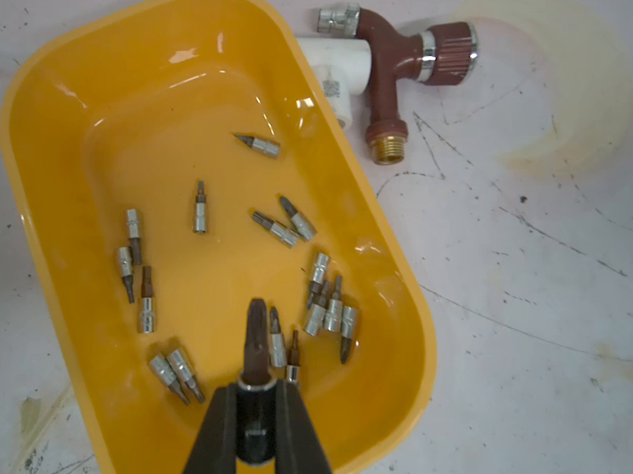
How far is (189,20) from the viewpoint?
0.191m

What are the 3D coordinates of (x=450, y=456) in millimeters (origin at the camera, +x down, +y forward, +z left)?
(125, 246, -78)

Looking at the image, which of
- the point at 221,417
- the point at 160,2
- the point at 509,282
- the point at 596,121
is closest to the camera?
the point at 221,417

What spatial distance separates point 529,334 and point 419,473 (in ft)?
0.359

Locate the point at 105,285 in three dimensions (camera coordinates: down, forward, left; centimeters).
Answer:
(2.8, 20.0, 13.0)

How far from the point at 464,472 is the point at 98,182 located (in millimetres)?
289

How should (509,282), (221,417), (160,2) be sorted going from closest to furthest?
(221,417) → (160,2) → (509,282)

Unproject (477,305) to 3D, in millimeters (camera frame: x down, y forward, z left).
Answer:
(41, 261, -103)

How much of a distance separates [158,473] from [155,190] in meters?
0.150

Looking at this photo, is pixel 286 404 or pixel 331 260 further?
pixel 331 260

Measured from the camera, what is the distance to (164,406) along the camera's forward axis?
0.675 feet

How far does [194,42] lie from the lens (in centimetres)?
20.8

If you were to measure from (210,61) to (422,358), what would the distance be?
211 millimetres

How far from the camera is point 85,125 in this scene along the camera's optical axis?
20.8cm

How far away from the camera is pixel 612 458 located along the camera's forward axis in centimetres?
26.6

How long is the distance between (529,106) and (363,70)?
0.454 feet

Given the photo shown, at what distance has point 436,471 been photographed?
243mm

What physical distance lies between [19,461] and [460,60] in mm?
362

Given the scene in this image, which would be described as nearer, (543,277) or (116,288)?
(116,288)

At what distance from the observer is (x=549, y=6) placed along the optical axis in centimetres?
30.3

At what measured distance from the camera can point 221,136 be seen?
9.23 inches

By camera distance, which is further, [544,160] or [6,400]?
[544,160]

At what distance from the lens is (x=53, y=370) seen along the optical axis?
202 mm
